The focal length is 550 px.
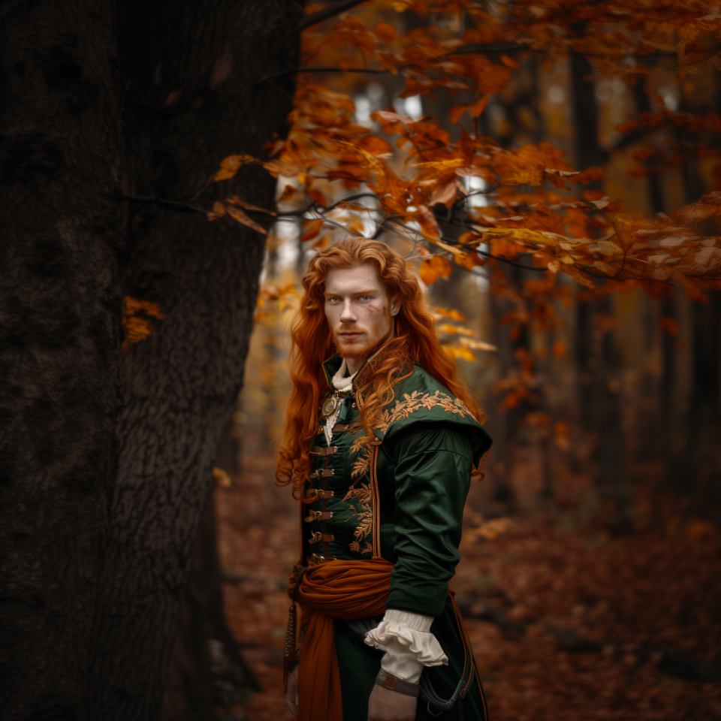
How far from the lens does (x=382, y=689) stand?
165cm

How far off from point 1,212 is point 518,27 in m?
2.68

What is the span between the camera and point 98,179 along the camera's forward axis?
1.93 m

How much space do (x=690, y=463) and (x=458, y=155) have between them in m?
9.26

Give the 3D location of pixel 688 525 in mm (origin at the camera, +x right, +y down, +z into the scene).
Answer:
(5198, 2614, 8750)

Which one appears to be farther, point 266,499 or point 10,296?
point 266,499

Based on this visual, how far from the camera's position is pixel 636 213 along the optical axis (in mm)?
2301

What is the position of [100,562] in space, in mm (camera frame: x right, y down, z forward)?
(-939, 730, 1990)

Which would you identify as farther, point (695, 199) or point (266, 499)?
point (266, 499)

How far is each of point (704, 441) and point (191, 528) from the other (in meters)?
9.27

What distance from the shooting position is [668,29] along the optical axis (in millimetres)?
2883

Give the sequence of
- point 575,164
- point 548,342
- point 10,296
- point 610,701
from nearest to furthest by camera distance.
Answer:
point 10,296 → point 610,701 → point 575,164 → point 548,342

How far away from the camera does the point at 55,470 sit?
181 centimetres

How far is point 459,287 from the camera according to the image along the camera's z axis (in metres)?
7.91

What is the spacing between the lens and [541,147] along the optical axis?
2.52 m

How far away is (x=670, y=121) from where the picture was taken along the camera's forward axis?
301 centimetres

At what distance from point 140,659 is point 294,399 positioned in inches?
57.6

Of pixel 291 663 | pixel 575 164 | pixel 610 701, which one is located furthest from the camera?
pixel 575 164

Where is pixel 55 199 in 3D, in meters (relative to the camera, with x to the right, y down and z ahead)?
(-1.02, -0.54, 1.84)

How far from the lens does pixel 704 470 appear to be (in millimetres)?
9531

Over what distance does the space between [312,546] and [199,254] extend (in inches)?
56.3

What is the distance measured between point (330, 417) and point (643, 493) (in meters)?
10.3

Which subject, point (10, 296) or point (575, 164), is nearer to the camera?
point (10, 296)
